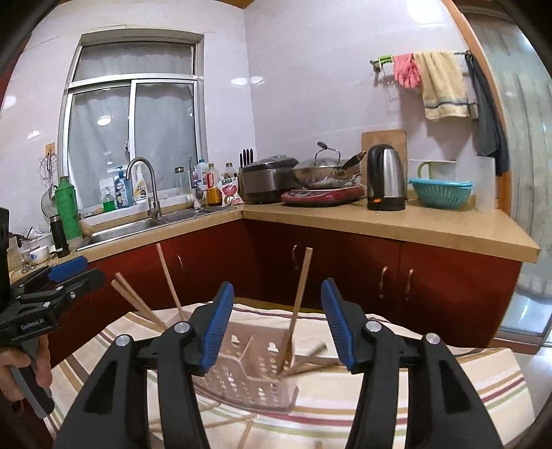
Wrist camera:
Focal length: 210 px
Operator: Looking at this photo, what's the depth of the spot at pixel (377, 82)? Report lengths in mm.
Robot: roughly 816 mm
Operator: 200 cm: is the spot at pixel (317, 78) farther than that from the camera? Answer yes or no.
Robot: no
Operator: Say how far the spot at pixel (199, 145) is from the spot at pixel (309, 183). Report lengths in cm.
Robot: roughly 102.3 cm
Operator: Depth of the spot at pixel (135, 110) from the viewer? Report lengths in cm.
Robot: roughly 107.7 cm
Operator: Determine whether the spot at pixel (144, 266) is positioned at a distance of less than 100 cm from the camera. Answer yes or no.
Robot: yes
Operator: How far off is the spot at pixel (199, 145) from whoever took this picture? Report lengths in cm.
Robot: roughly 145.1 cm
